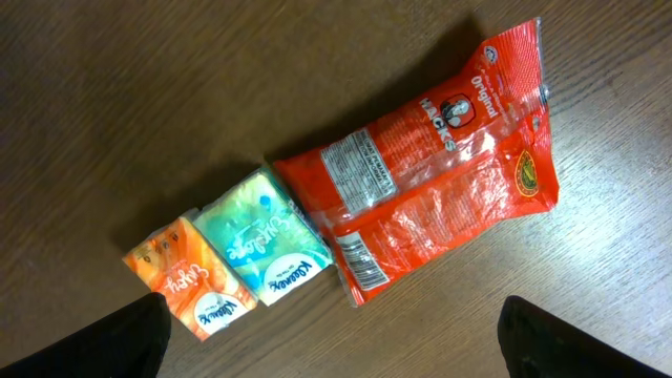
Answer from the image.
Query: Range to the spot at x=506, y=207 (cm)? Reply in plain English.
Result: It's about 21.4 cm away.
Query: Which is further into the scene, the spot at x=654, y=267 or the spot at x=454, y=167? Reply in plain English.
Result: The spot at x=654, y=267.
Query: What's the depth to the spot at x=310, y=246 (cm)? Reply in plain English.
Result: Looks like 21.4 cm.
